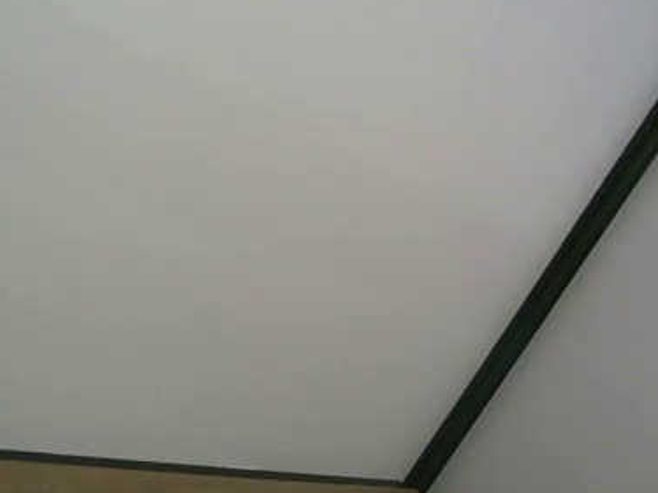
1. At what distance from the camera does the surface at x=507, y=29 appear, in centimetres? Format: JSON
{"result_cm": 76.3}
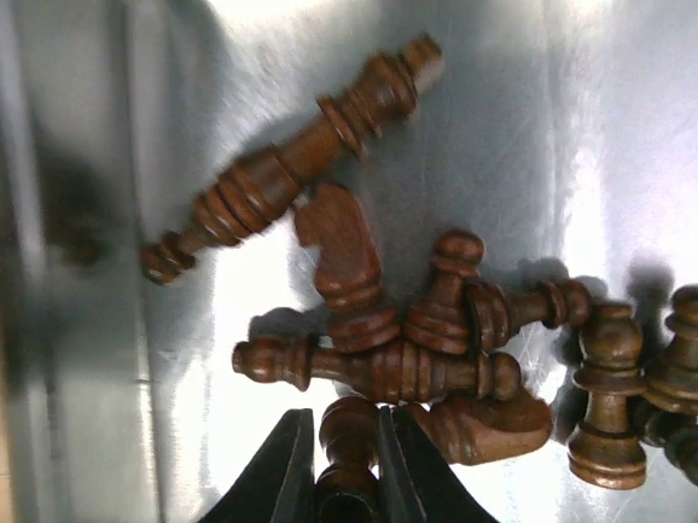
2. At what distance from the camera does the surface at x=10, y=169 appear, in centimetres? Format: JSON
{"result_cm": 7.4}
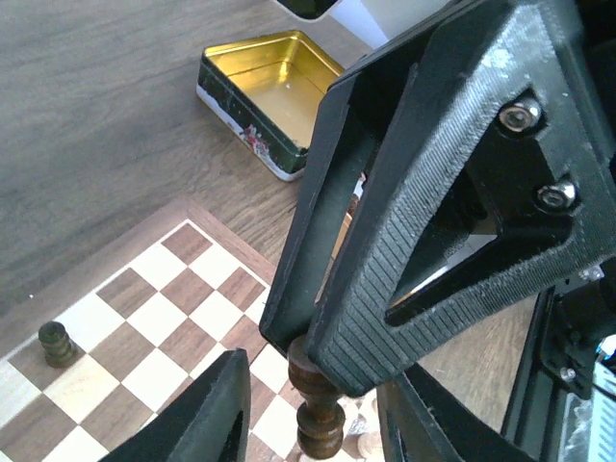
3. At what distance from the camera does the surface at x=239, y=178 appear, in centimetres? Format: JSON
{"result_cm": 40.7}
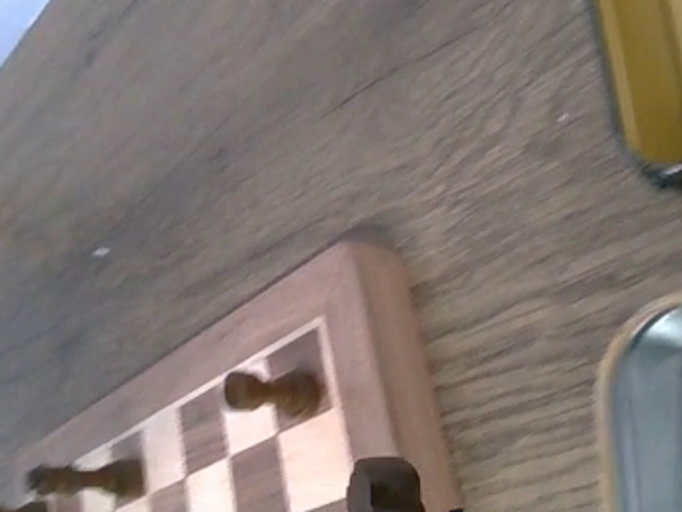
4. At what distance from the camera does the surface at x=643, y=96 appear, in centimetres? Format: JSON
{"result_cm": 17.7}
